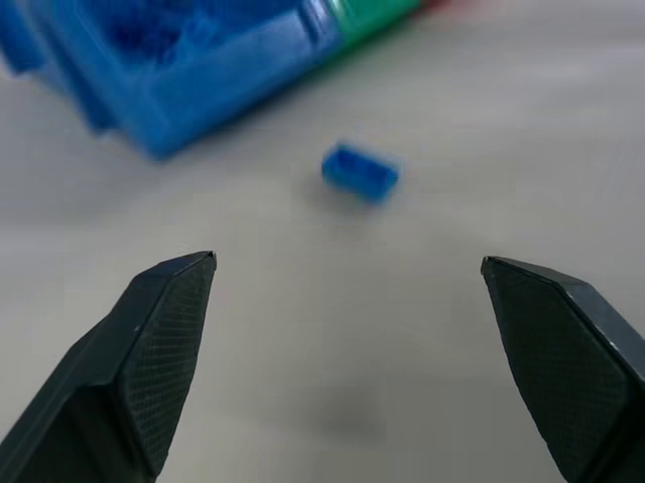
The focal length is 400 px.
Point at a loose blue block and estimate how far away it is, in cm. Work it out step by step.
Pixel: (361, 173)
Endpoints: (325, 158), (391, 189)
Size in pixels = √((391 - 325)² + (189 - 158)²) = 73 px
Real size ≈ 3.2 cm
Distance = focal length × real size / size in pixels = 400 × 3.2 / 73 = 17.5 cm
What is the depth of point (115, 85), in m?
0.175
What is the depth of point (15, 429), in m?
0.053
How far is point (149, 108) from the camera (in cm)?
17.9
